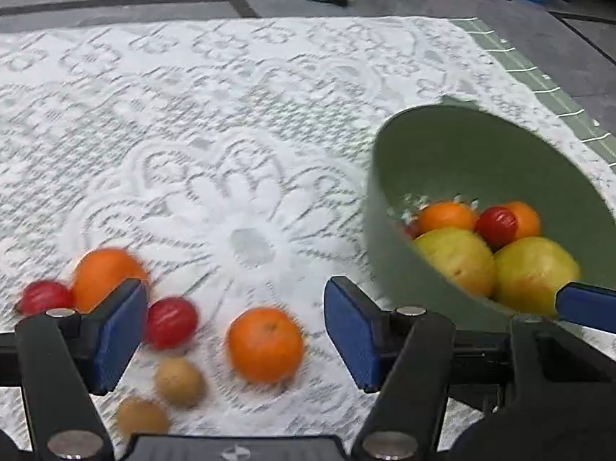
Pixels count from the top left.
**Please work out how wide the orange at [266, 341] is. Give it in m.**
0.042 m

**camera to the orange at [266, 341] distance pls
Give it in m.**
0.274 m

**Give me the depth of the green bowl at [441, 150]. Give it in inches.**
15.9 in

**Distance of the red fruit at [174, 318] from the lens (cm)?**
28.9 cm

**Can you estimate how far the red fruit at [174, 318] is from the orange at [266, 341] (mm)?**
53 mm

